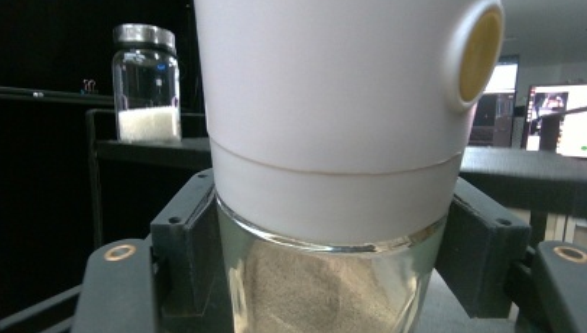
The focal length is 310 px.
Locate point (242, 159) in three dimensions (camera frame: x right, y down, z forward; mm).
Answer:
(-10, -1, 63)

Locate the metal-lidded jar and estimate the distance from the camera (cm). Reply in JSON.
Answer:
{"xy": [145, 83], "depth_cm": 25.5}

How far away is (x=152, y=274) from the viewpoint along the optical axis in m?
0.065

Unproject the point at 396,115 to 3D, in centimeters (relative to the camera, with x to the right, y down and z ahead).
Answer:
(1.8, -0.9, 5.4)

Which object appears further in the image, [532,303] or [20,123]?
[20,123]

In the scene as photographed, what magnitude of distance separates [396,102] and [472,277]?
0.055 m

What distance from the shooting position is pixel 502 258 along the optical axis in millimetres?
74

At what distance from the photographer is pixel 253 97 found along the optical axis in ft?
0.186

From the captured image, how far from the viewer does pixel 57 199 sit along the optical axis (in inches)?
42.69

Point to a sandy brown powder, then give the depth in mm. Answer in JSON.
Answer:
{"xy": [313, 297], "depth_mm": 69}

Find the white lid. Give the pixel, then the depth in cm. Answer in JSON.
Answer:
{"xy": [334, 86], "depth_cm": 5.2}

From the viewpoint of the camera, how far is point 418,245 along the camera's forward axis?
2.77 inches

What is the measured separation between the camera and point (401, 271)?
0.228 feet

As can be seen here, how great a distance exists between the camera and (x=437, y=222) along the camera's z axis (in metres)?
0.073

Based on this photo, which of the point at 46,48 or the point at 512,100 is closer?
the point at 46,48

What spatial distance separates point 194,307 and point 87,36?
4.513 feet

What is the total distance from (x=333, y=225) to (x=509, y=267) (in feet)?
0.156

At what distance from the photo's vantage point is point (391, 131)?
0.055 m

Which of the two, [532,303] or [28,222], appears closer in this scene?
[532,303]
